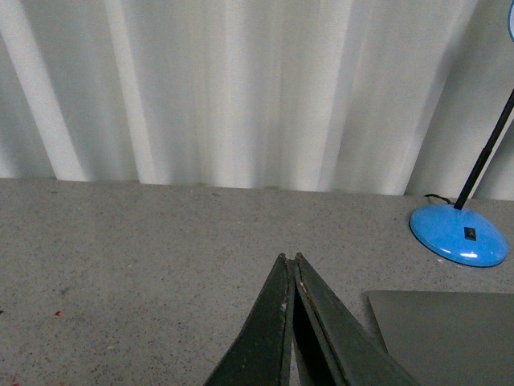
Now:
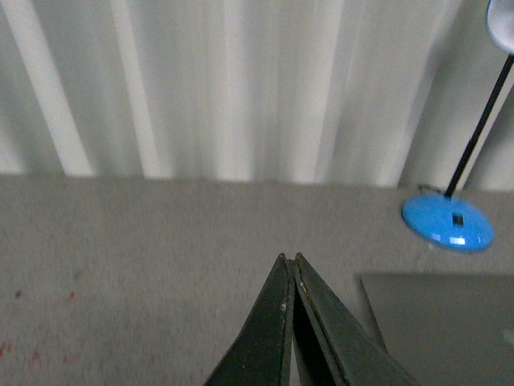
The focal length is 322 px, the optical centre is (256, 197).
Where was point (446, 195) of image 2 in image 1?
[456, 206]
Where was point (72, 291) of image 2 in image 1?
[58, 309]
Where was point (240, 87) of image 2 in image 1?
[241, 90]
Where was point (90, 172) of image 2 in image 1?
[82, 177]
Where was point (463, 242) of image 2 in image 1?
[475, 256]
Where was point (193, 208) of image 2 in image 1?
[191, 217]
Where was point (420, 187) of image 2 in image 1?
[428, 197]
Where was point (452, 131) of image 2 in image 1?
[463, 138]
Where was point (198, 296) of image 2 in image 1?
[194, 315]
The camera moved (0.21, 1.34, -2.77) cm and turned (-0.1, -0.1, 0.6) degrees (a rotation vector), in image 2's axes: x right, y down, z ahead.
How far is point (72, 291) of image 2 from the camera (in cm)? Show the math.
Match in image 1: (58, 309)
Lens distortion: small
With the camera's turn undone = (58, 309) rotated by (0.1, 0.1, -0.6) degrees = (60, 310)
Parallax in y = 310 − 291 = 19 px
Pixels from centre = 310 − 197 = 113 px
Depth = (focal length × move down − pixels from centre × move ahead) ÷ parallax = (322 × 1.34 − 113 × (-2.77)) ÷ 19 = (431.48 − (-313.01)) ÷ 19 = 744.49 ÷ 19 = 39.2 cm
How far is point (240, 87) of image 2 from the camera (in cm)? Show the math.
Match in image 1: (241, 90)
Lens distortion: small
With the camera's turn undone = (241, 90) rotated by (0.1, 0.1, -0.6) degrees = (240, 90)
Parallax in y = 90 − 87 = 3 px, too small to triangulate
Depth by eye ≈ 52.3 cm
